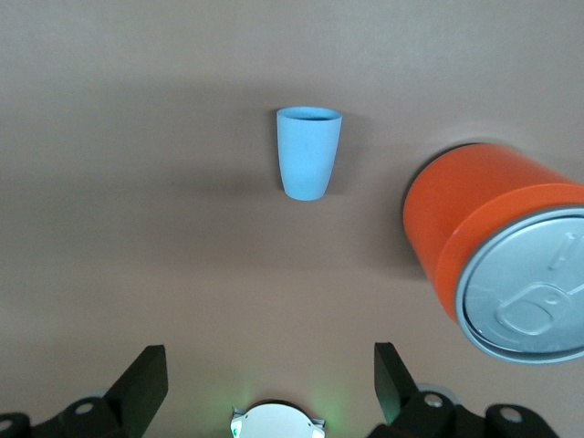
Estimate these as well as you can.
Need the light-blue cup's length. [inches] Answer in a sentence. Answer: That's around 4.7 in.
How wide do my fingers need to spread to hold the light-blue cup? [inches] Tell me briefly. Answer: Probably around 2.8 in.
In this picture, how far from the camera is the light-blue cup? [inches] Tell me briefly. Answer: Roughly 16.0 in from the viewpoint.
